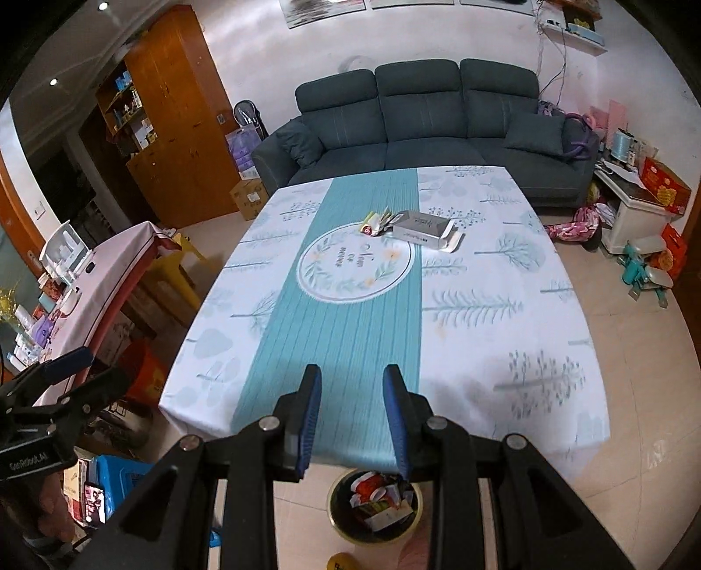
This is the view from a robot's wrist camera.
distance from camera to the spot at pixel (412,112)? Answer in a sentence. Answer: The camera is separated from the spot at pixel (412,112) by 142.1cm.
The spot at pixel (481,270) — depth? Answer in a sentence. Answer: Seen from the camera, the spot at pixel (481,270) lies at a depth of 36.9cm.
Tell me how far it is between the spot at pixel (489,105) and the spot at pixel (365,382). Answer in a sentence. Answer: Taking depth into account, the spot at pixel (489,105) and the spot at pixel (365,382) are 187.6cm apart.
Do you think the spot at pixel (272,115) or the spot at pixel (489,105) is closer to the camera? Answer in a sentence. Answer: Looking at the spot at pixel (272,115) and the spot at pixel (489,105), the camera sits closer to the spot at pixel (489,105).
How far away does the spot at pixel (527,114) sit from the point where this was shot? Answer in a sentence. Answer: The spot at pixel (527,114) has a depth from the camera of 107.5cm.
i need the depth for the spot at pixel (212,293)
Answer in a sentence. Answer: The image puts the spot at pixel (212,293) at a depth of 48.7cm.
